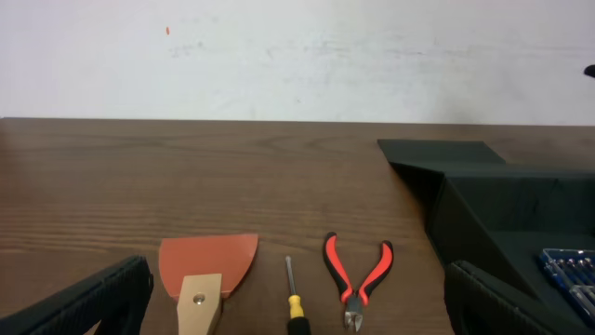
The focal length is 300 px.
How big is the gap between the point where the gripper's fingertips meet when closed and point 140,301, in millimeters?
48

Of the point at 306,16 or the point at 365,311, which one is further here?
the point at 306,16

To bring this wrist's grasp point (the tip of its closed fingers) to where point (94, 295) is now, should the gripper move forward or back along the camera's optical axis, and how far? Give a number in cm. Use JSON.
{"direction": "back", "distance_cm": 2.5}

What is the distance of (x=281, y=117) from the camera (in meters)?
0.659

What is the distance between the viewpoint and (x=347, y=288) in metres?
0.278

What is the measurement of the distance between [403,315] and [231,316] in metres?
0.150

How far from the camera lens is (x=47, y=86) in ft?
2.015

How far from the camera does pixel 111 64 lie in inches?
23.70

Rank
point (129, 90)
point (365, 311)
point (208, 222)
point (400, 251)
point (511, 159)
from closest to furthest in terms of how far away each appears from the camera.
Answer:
point (365, 311) → point (400, 251) → point (208, 222) → point (511, 159) → point (129, 90)

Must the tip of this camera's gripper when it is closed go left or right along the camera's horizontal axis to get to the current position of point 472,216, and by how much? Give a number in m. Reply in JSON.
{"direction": "right", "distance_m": 0.155}

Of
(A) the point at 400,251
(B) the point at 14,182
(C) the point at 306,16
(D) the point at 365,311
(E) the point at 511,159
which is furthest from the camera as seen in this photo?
(C) the point at 306,16

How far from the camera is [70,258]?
307mm

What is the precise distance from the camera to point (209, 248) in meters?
0.308

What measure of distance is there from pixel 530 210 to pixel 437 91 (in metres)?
0.364

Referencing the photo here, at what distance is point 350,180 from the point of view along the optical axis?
1.473 ft

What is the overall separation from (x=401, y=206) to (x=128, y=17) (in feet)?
1.946

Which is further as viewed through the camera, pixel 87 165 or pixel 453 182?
pixel 87 165

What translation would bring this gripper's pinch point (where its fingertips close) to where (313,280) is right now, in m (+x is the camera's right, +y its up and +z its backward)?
(0.014, -0.076, -0.198)

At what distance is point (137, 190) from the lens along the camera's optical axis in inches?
16.26

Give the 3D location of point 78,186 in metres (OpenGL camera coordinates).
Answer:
(-0.309, -0.026, -0.416)

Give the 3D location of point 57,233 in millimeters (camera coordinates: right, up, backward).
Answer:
(-275, -73, -338)

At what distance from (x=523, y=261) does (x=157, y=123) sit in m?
0.637

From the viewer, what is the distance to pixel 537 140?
0.579m

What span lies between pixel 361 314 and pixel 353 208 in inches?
6.10

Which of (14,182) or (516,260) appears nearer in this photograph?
(516,260)

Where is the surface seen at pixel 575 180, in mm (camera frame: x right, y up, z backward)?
(299, -13, -324)
